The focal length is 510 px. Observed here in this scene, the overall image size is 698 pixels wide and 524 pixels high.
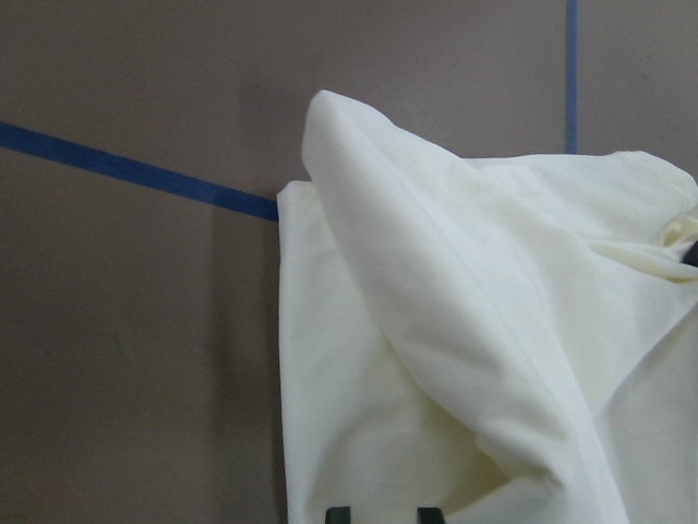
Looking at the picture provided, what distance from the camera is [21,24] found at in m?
0.208

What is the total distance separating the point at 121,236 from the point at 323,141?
93 mm

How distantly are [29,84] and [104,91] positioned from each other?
0.089 feet

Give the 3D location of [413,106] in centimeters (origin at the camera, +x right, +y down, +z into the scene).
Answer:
(3.7, -9.0, 28.8)

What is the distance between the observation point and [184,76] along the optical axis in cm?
23.3

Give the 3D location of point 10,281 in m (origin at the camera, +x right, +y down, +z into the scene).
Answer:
(-0.125, 0.006, 0.187)

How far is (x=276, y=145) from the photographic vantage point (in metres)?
0.243

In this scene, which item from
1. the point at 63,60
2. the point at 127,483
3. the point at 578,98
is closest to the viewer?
the point at 127,483

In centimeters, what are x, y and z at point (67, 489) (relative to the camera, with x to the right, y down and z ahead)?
(-10.1, 8.0, 18.0)

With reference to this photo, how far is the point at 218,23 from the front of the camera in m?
0.249

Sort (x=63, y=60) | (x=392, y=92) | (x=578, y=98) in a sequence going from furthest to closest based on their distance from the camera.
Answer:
(x=578, y=98), (x=392, y=92), (x=63, y=60)

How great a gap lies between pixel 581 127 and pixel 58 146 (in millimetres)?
319

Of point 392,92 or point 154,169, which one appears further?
point 392,92

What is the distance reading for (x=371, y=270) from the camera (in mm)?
214

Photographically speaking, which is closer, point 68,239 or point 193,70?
point 68,239

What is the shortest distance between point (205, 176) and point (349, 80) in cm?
9.9

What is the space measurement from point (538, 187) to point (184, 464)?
229 millimetres

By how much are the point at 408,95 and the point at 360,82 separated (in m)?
0.031

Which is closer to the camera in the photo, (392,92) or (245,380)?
(245,380)

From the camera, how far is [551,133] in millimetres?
337

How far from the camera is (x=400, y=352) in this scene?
0.699ft

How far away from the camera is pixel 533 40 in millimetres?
356

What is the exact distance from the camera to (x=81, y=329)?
0.637 ft
